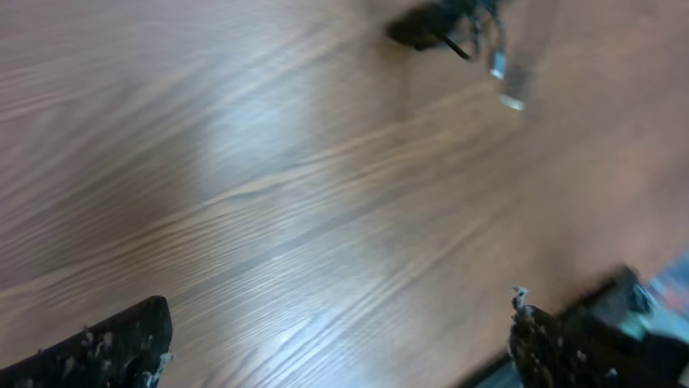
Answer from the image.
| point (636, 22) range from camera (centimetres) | 51 |
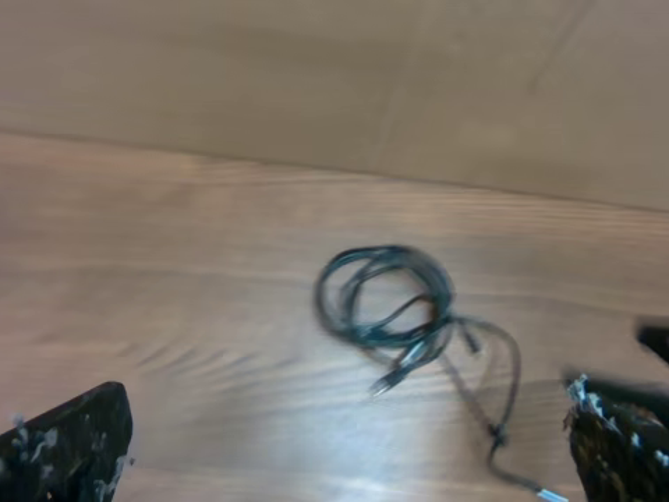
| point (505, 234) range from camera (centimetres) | 61 |
